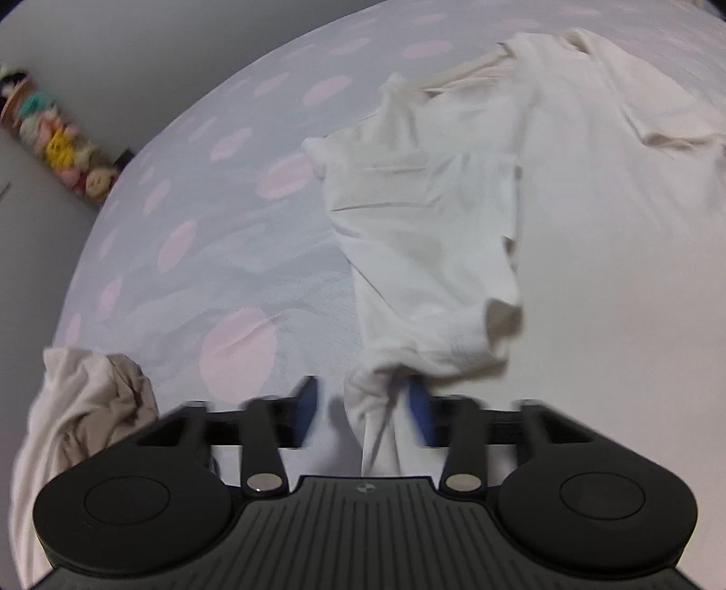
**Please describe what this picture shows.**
A white garment lies spread out on a grey surface patterned with pink spots, with a crumpled beige cloth at the left, small colourful toys in the background and a black gripper in the foreground.

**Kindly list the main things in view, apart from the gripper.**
White garment, beige cloth, spotted sheet, small toys

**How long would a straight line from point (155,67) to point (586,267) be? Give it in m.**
Around 1.965 metres.

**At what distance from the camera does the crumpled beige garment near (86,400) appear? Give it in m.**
Around 0.186 metres.

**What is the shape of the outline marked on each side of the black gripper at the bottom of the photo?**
The outline on each side is circular.

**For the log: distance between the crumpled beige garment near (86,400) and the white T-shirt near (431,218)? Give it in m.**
~0.285 metres

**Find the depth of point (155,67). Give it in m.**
It's 1.140 metres away.

